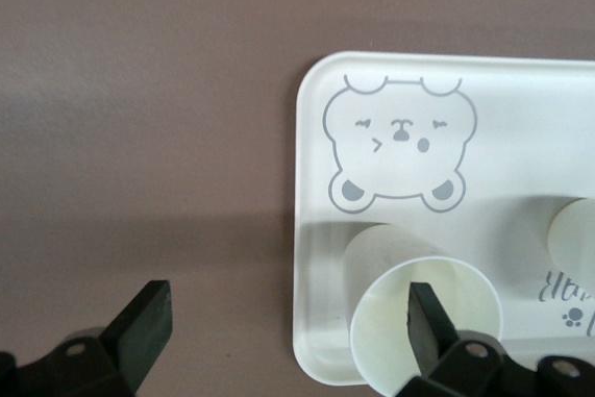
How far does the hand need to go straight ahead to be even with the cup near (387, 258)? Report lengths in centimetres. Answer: 3.7 centimetres
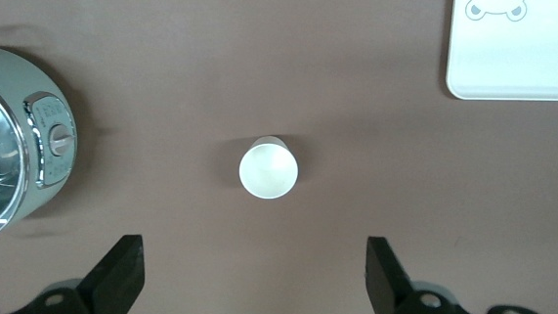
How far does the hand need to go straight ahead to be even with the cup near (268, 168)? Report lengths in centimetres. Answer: 33.0 centimetres
